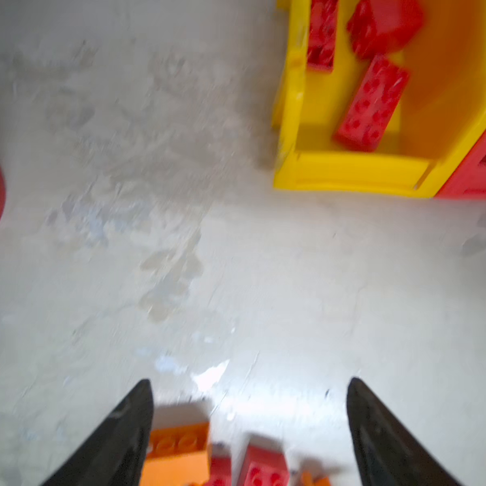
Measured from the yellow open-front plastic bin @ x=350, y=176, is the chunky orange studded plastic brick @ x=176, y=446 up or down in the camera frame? down
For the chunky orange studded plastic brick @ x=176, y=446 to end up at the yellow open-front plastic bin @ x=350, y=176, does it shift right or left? right
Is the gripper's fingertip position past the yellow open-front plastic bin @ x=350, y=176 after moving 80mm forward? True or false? False.
